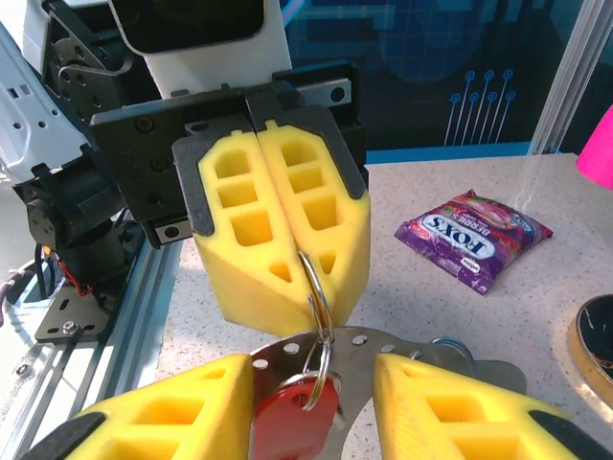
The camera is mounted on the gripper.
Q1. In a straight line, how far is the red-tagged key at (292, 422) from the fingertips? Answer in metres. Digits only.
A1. 0.02

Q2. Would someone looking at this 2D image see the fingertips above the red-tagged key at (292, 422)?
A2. yes

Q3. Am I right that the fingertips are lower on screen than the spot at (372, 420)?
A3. no

